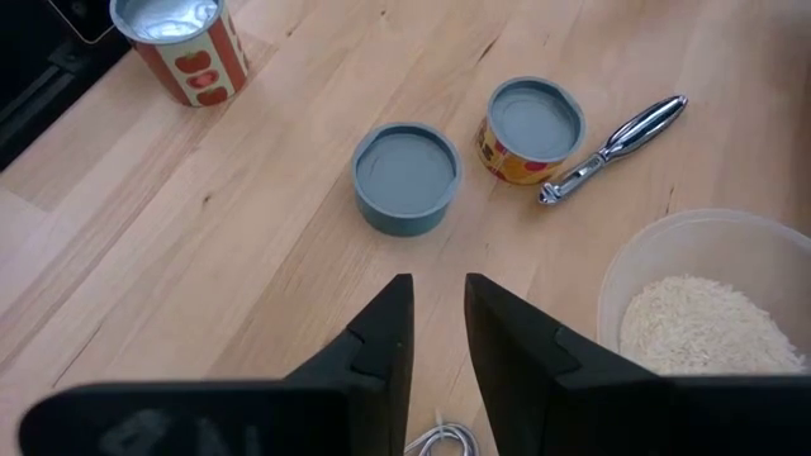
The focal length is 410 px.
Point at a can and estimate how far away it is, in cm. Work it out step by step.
Position in the image: (530, 133)
Edge pixels: (505, 181), (554, 84)
Size in the image = √((554 - 505)² + (181 - 84)²) = 109 px
True size ≈ 7.0 cm
Depth = focal length × true size / size in the image = 410 × 7.0 / 109 = 26.3 cm
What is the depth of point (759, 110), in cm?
31.8
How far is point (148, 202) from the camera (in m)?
0.258
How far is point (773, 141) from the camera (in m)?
0.308
